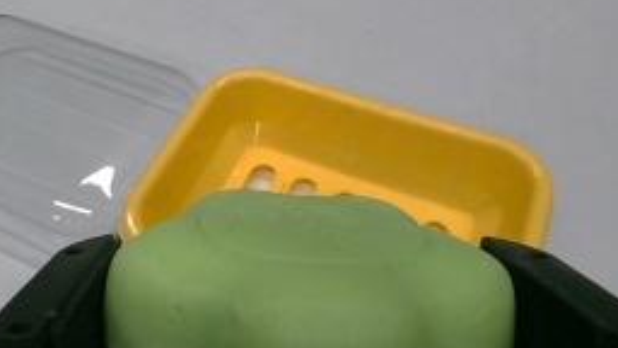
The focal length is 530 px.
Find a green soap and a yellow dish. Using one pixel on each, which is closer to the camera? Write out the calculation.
Green soap: at (307, 317), depth ≈ 6.7 cm
Yellow dish: at (276, 134), depth ≈ 21.3 cm
Comparison: 6.7 < 21.3
Closer: green soap
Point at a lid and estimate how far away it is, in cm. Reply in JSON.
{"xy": [20, 131], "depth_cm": 24.2}
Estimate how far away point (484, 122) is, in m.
0.232
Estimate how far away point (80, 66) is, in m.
0.261
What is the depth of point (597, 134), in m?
0.226
